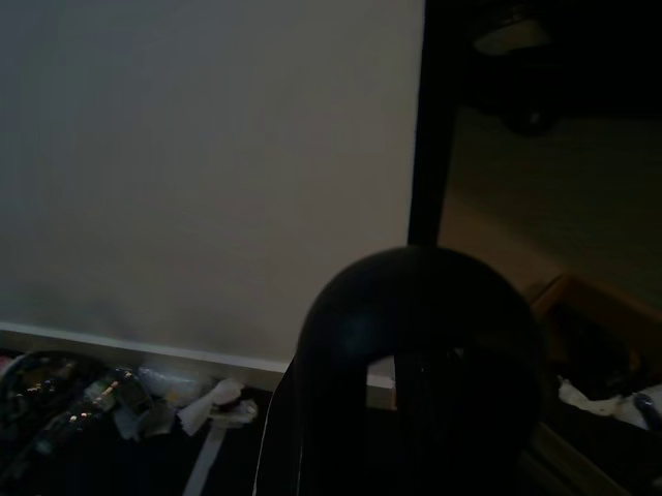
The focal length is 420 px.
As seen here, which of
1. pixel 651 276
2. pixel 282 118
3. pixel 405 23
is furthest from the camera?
pixel 651 276

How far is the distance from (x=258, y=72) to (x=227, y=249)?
0.218m

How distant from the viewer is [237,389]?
0.683m

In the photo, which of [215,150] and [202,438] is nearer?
[215,150]

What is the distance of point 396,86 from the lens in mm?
314

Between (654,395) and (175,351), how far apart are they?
2.283ft

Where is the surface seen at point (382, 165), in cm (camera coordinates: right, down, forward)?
(4.6, -6.7, 36.6)

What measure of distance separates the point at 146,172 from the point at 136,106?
7.2 centimetres

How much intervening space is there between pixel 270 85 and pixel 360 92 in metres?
0.072

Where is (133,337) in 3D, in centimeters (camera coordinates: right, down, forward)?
(-31.7, 15.3, 68.3)

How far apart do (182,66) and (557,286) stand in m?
0.632

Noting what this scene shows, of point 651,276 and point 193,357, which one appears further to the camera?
point 651,276

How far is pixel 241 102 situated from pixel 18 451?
2.175 feet

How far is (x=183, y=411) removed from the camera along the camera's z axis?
2.102ft

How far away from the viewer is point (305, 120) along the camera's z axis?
348 mm

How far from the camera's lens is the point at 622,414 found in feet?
1.857

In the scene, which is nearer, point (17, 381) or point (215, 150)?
point (215, 150)

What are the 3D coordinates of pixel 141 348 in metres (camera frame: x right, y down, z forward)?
(-0.309, 0.174, 0.689)

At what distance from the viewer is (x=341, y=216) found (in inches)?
16.34

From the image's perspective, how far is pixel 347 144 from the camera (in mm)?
357

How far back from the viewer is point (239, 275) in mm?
512

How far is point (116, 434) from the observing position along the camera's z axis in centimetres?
66.5

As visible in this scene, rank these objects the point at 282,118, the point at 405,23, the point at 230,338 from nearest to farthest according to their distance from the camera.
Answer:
the point at 405,23, the point at 282,118, the point at 230,338
